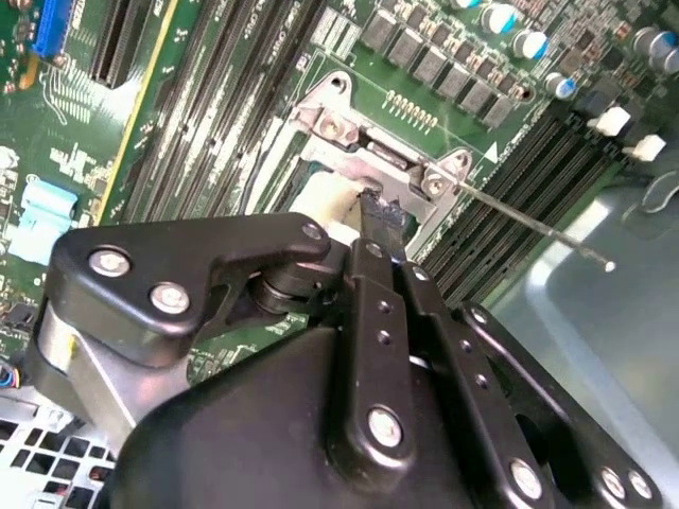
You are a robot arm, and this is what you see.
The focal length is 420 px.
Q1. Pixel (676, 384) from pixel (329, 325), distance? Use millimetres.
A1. 113

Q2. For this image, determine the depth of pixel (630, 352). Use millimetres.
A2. 145

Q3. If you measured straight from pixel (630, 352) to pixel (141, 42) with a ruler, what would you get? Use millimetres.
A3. 194

